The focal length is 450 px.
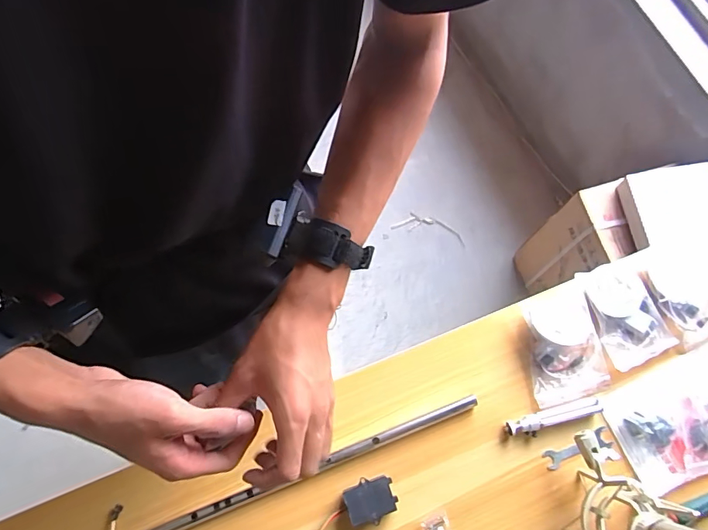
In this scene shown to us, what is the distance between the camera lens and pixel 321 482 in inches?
22.89

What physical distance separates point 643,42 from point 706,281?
58.3cm

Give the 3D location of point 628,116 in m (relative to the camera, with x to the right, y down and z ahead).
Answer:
(0.721, -0.387, 1.179)

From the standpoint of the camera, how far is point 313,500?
22.47 inches

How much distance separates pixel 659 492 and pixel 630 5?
1.09 meters

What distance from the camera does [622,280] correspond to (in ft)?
2.17

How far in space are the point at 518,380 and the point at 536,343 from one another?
5.9cm

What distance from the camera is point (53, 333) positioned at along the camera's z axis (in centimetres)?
32.4

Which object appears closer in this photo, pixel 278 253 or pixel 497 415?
pixel 278 253

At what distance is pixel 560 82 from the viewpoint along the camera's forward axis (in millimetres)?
1392

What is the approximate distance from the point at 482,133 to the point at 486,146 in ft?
0.16

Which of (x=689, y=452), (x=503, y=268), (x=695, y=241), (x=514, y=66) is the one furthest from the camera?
(x=514, y=66)

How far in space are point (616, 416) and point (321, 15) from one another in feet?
2.05

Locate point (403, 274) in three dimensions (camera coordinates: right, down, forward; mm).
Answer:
(155, 32, 1382)

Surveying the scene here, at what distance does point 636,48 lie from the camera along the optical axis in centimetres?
110.7

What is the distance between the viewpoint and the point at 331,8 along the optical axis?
0.26 metres

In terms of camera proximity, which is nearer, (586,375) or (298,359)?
(298,359)

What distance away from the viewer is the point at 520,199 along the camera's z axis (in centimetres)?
144.8

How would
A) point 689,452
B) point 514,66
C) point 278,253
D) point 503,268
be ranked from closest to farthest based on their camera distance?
point 278,253 < point 689,452 < point 503,268 < point 514,66

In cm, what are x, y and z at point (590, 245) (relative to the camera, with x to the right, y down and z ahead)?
(54.0, -4.2, 101.1)

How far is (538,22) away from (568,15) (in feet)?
0.37

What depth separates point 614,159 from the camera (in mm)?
1250

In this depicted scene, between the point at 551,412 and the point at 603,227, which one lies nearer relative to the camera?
the point at 551,412
